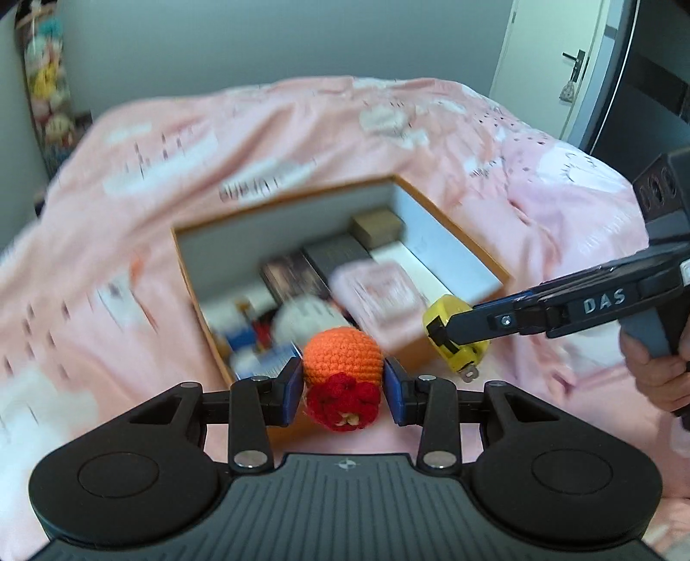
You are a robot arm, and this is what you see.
> Calculate the distance from the crocheted orange toy @ x=343, y=356 to the point at x=224, y=110. In inches, please. Number only.
28.9
> Seen from the camera, which is farther off, the pink bedspread @ x=302, y=143 or the crocheted orange toy @ x=343, y=356?
pink bedspread
> Determine the distance from the point at x=369, y=465 to the pink bedspread @ x=302, y=143. In inches, please. Number only.
22.5
> How far off is the point at x=369, y=465 from whoever took this picture, in inches? Number only.
2.4
> quick q: the point at x=203, y=381 under 28 inches from the cam? (yes/no)
Yes.
> I'd like to know how much farther the point at x=224, y=110 is than the point at x=522, y=427 from where the camera is. In inches, please. Number only.
22.6
> So which is further, the point at x=401, y=197 or the point at x=415, y=44?
point at x=415, y=44
